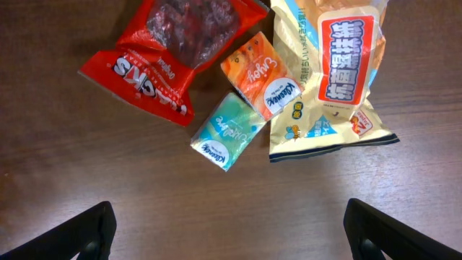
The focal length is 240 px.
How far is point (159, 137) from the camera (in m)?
0.276
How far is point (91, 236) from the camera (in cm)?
8.0
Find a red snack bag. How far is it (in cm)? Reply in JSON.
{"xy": [173, 50], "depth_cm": 22.4}
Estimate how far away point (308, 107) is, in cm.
25.3
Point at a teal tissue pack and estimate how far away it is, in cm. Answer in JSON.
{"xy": [225, 130], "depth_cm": 24.9}
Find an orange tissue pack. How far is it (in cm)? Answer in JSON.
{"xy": [260, 72], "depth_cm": 22.5}
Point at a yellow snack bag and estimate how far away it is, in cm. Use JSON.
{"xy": [336, 79], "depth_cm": 24.2}
